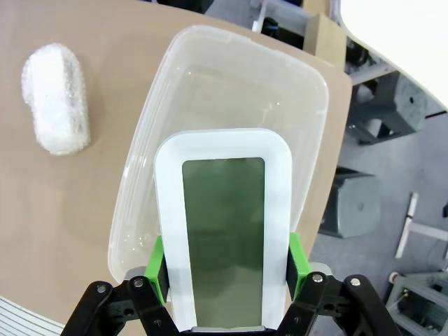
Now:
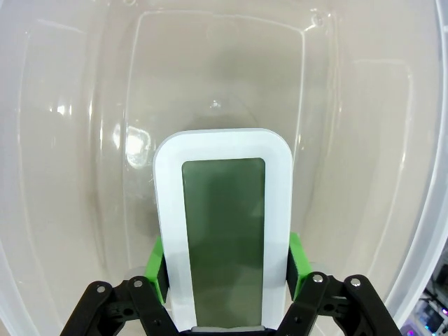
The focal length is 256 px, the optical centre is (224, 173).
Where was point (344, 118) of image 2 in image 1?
hidden
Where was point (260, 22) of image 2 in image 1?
[247, 102]
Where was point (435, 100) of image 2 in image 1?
[336, 150]
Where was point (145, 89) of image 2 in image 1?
[193, 120]
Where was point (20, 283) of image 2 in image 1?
[74, 211]
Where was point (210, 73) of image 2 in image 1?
[222, 121]
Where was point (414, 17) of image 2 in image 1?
[330, 105]
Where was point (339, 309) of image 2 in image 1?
on the gripper
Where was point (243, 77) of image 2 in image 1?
[236, 125]
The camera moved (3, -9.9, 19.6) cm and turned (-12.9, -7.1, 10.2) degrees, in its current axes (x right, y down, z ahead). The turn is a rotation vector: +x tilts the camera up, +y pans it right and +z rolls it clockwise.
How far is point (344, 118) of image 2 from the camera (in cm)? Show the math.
Match in image 1: hidden, so can't triangulate
Depth ~ 16.5 cm
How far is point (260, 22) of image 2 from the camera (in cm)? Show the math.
Match in image 1: (247, 102)
Lens distortion: too large to triangulate
Depth ~ 14.8 cm
